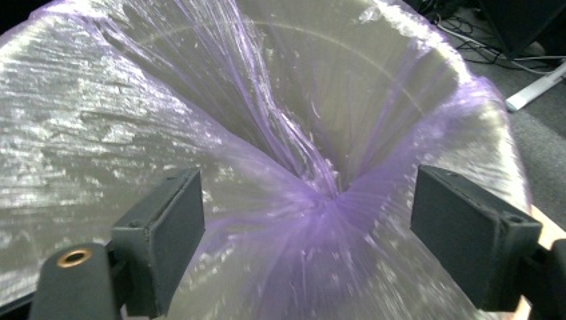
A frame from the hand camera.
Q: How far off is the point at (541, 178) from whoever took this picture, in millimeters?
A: 1184 millimeters
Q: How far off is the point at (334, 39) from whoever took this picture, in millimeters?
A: 190 millimeters
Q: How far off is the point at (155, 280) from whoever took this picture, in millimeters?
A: 64 millimeters
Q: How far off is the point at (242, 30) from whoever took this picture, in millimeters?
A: 191 millimeters
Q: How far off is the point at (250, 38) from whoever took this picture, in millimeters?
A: 194 millimeters
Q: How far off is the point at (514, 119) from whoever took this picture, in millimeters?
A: 1339 millimeters
